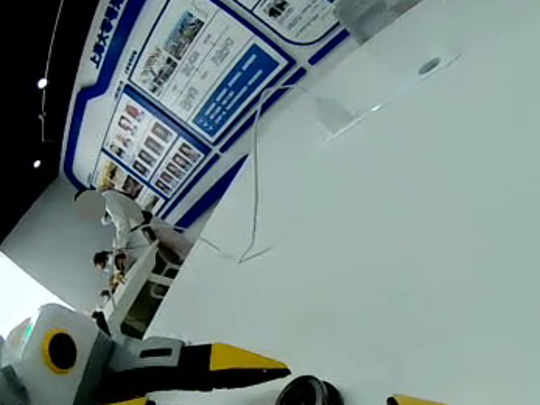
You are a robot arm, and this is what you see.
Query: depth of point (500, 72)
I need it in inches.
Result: 9.6
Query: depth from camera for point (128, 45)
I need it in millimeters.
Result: 2404
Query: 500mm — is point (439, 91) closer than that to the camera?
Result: yes
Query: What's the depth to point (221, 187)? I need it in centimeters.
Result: 335.4
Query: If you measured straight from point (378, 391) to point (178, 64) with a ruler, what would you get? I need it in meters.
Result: 2.728
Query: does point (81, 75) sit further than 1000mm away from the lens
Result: yes
